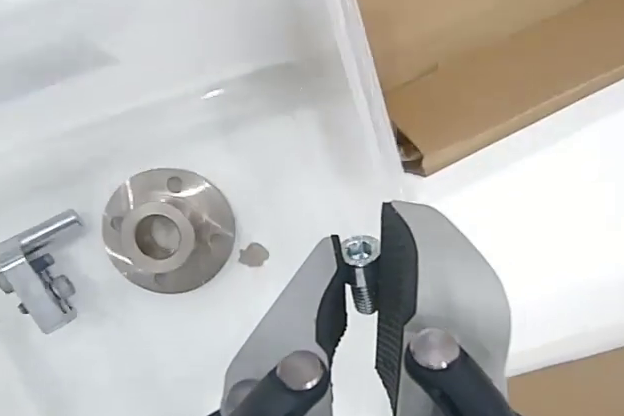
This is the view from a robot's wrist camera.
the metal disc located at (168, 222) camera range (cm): 21.0
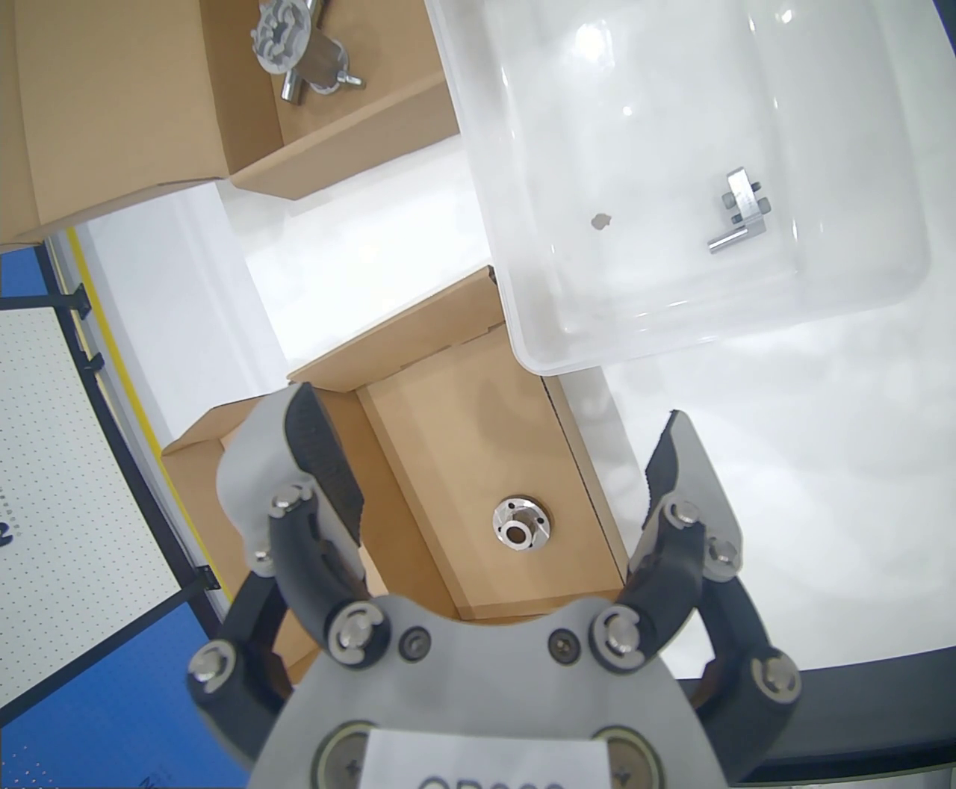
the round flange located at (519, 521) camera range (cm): 31.2
